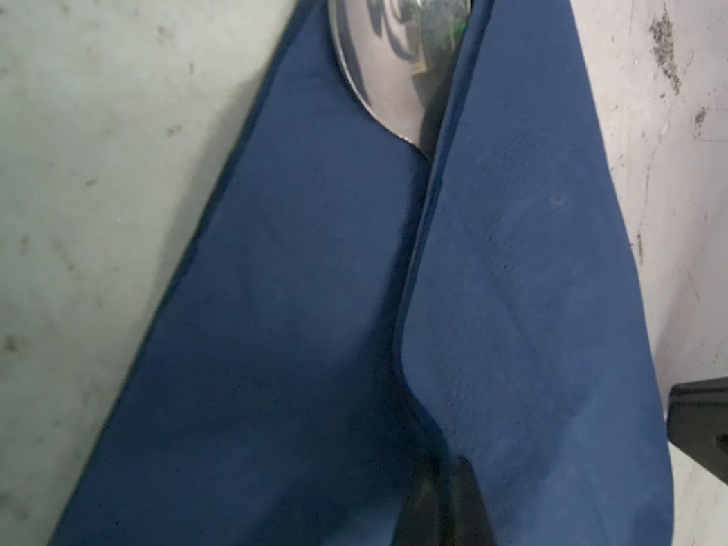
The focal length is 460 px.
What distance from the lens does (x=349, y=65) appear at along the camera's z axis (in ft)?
0.313

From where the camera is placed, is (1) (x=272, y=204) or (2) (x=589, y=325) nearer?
(1) (x=272, y=204)

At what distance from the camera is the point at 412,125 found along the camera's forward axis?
10.3 centimetres

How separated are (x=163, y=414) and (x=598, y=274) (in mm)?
103

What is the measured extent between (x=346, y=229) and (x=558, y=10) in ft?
0.267

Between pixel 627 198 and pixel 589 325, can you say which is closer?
pixel 589 325

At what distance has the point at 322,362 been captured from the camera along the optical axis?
0.102m

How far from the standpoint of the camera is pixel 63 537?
0.296 ft

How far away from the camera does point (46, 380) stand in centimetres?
8.7

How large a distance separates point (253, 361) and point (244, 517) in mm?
28

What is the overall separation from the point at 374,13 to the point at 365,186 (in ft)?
0.112

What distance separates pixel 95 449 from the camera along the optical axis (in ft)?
0.299

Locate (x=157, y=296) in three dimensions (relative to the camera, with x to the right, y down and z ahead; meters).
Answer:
(-0.036, 0.003, 0.092)

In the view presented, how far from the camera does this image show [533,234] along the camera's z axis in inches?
4.39

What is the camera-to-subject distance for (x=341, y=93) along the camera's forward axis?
9.8 cm

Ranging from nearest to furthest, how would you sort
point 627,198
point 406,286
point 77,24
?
point 77,24
point 406,286
point 627,198

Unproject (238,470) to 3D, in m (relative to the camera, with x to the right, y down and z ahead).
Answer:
(-0.022, 0.034, 0.098)

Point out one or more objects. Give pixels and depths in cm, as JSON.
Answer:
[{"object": "utensils", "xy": [405, 6], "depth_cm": 9.7}]
